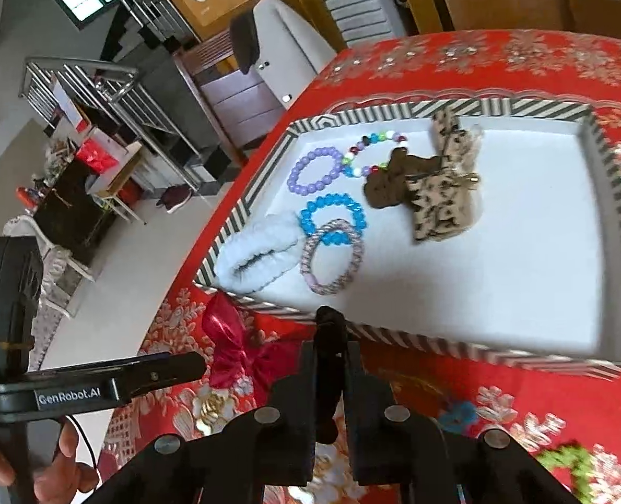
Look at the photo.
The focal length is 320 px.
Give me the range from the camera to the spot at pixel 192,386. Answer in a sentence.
In camera coordinates, the spot at pixel 192,386 has a depth of 0.26 m.
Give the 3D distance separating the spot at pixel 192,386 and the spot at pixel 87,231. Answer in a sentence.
The distance separating the spot at pixel 192,386 and the spot at pixel 87,231 is roughly 3.19 m.
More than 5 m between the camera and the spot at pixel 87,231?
No.
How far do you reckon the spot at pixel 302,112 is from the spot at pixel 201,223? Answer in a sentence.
The actual distance between the spot at pixel 302,112 and the spot at pixel 201,223 is close to 1.63 m.
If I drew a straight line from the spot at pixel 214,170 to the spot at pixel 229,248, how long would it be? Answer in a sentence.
The vector from the spot at pixel 214,170 to the spot at pixel 229,248 has a length of 2.08 m.
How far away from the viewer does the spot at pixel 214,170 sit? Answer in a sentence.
In this image, the depth of the spot at pixel 214,170 is roughly 2.17 m.
